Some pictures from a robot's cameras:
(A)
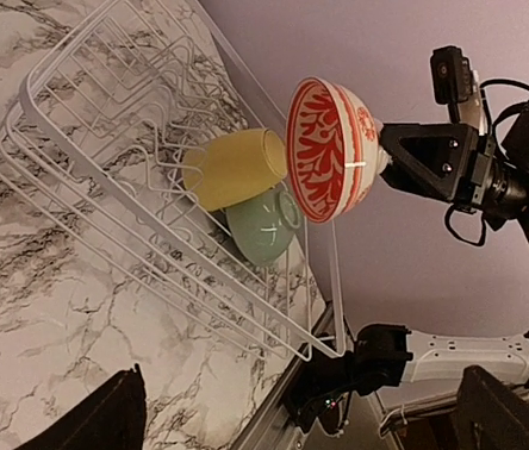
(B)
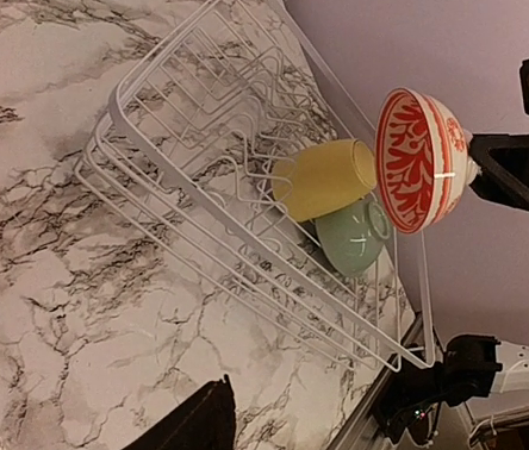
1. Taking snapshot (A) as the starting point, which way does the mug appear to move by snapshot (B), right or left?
Right
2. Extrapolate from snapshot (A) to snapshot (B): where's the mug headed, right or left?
Right
